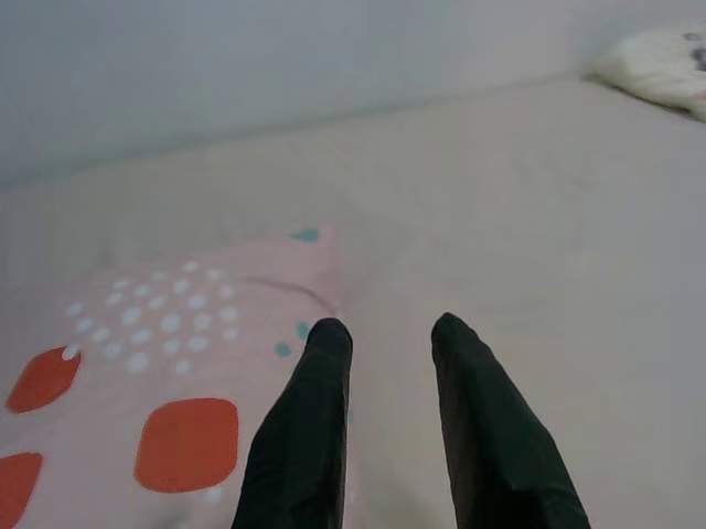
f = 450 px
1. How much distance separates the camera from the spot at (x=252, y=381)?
11.9in
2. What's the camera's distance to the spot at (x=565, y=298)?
19.9in
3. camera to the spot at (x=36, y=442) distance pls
10.1in
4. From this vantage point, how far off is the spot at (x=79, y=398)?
10.9in
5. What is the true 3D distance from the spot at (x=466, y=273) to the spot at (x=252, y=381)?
12.3in
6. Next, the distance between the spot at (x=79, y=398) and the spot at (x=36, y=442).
1.2in
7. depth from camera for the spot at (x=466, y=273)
21.0in
